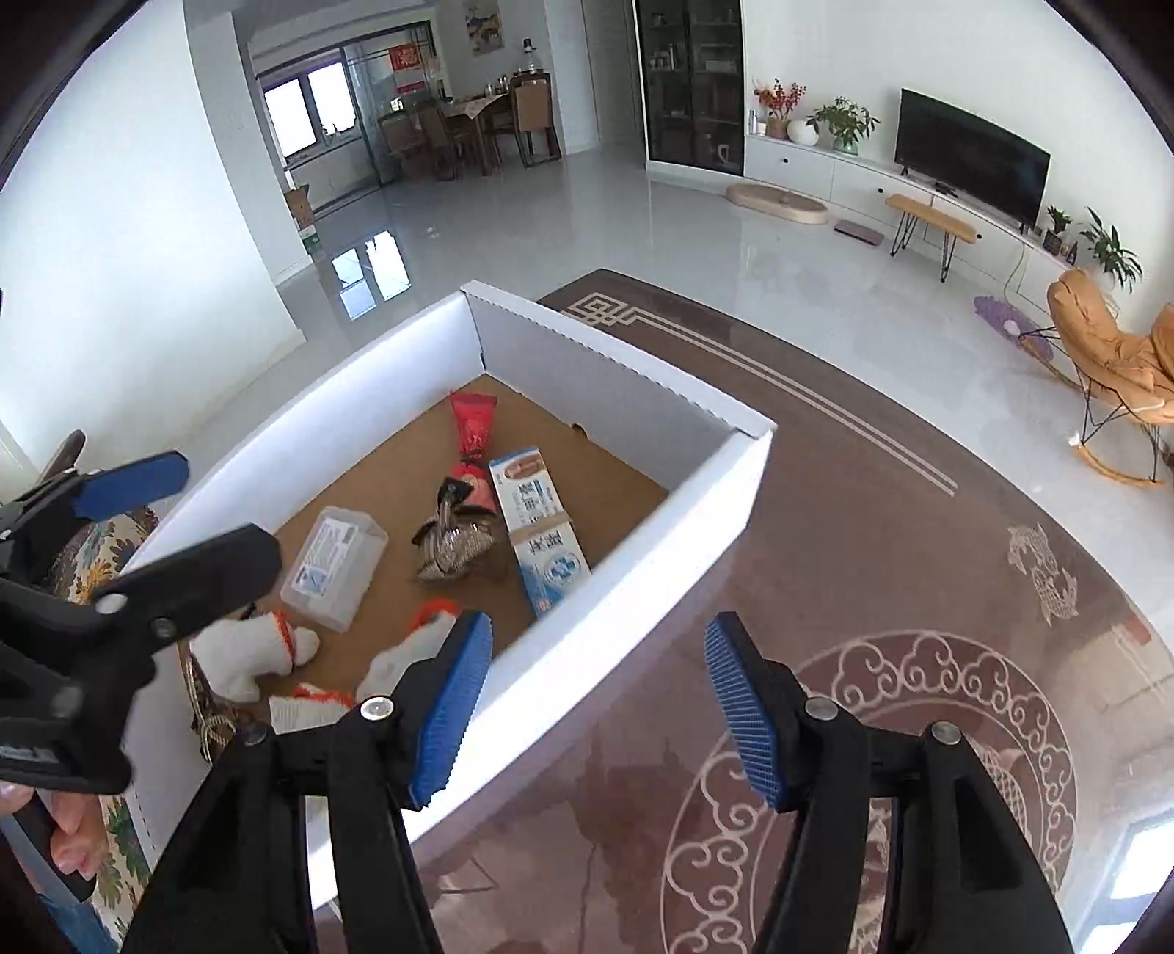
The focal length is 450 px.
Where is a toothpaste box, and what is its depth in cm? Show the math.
Position in the image: (552, 564)
Endpoints: (510, 541), (569, 519)
Size in the image = sqrt((569 - 510)^2 + (541 - 519)^2) = 63 px
Real size ≈ 4.3 cm
Depth = focal length * real size / size in the image = 450 * 4.3 / 63 = 30.7 cm
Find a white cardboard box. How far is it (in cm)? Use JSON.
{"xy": [687, 435], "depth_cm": 28.8}
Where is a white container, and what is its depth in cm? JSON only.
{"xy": [328, 581], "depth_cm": 29.0}
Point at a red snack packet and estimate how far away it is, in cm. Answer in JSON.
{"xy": [470, 409], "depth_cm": 37.6}
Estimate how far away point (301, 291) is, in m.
2.23
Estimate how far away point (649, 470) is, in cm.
34.5
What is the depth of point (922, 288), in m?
1.50
